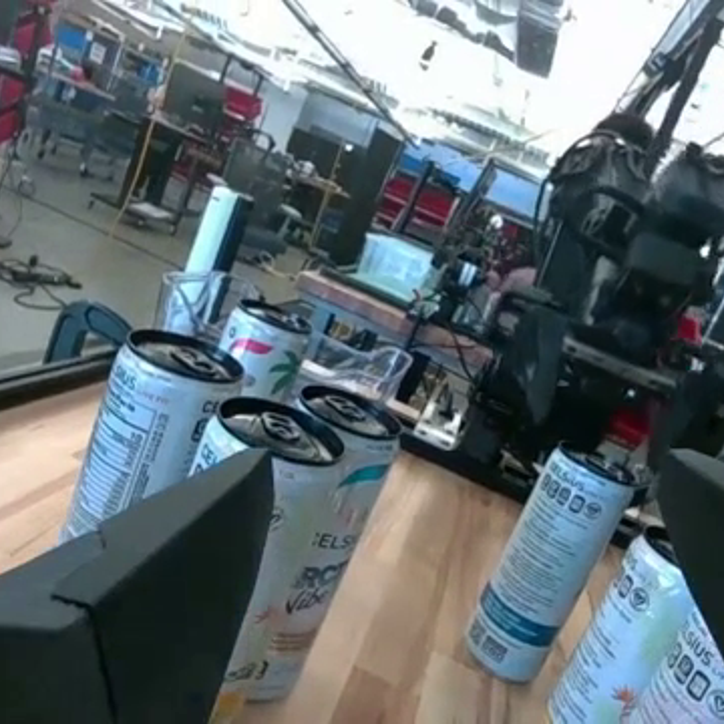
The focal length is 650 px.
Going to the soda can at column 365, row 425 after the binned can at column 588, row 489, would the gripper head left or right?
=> left
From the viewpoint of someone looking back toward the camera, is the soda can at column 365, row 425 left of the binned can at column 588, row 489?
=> no
